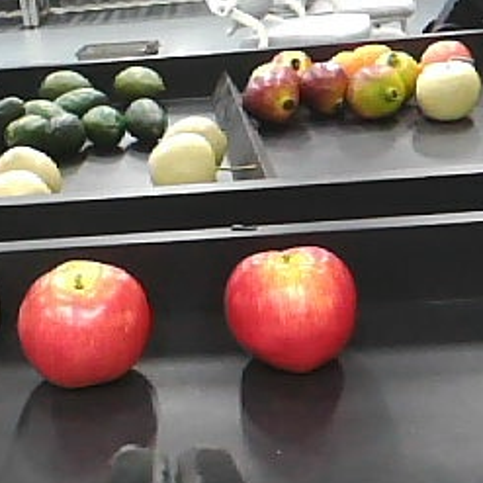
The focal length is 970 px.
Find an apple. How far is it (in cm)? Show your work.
Location: (85, 317)
Endpoints: (18, 324), (151, 324)
Size in pixels = 151 - 18 = 133 px
Real size ~ 9.9 cm
Depth = focal length * real size / size in pixels = 970 * 9.9 / 133 = 72.2 cm
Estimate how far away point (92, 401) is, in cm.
71.6
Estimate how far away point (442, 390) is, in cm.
68.7
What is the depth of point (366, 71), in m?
1.36
